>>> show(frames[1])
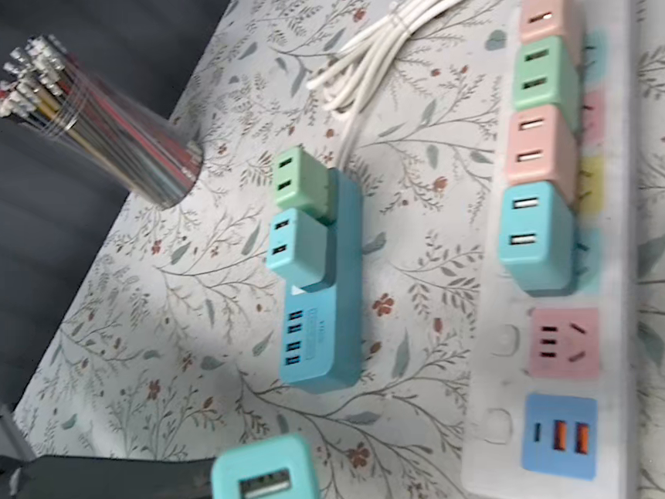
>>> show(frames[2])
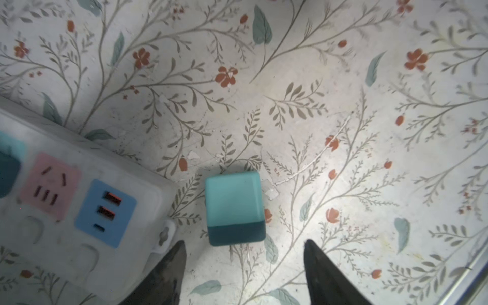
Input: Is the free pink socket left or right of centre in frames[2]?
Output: Left
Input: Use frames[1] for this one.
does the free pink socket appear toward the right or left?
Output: Right
